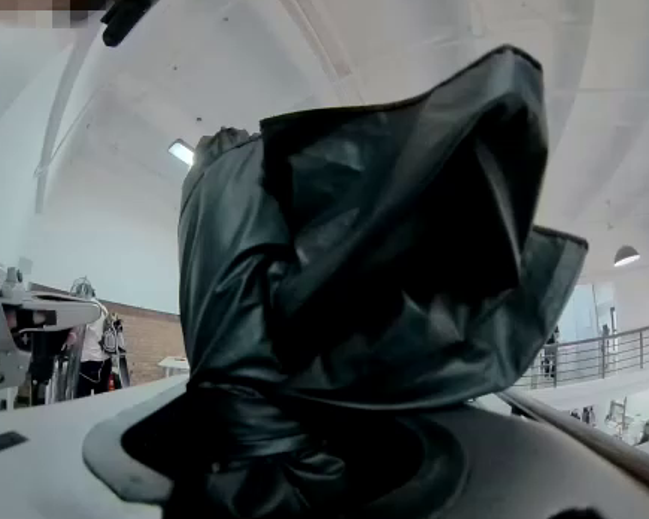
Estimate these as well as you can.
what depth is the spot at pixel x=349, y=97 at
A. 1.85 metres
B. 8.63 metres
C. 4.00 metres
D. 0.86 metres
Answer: A.
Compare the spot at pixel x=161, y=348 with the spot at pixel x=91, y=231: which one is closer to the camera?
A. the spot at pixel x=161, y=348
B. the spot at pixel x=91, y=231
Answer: B.
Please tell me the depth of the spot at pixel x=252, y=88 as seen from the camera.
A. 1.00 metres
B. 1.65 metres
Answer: B.
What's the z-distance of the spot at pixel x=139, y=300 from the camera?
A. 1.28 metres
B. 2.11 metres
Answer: B.
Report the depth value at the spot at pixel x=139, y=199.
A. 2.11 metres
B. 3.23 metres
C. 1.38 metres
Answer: A.
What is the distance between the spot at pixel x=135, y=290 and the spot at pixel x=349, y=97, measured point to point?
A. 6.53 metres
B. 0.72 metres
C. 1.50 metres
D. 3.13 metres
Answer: D.
